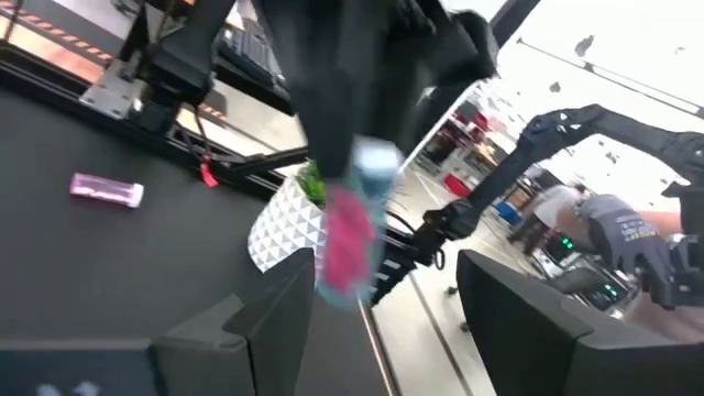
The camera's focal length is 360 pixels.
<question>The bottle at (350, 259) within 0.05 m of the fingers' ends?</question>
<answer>Yes.</answer>
